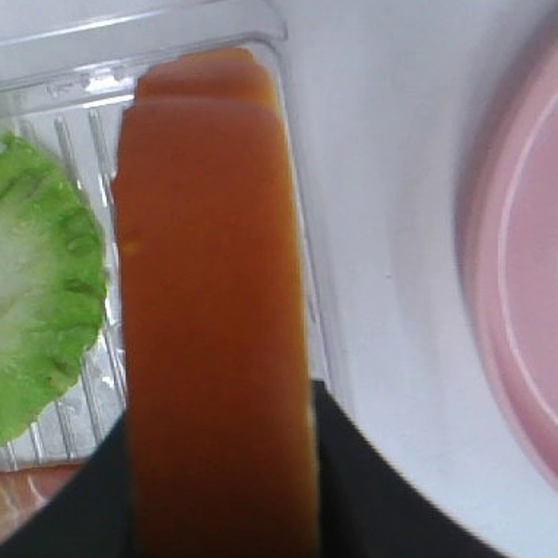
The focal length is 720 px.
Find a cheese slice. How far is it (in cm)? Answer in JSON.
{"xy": [221, 418], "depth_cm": 7.0}
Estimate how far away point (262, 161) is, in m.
0.07
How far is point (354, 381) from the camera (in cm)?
25.7
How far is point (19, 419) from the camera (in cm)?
24.9
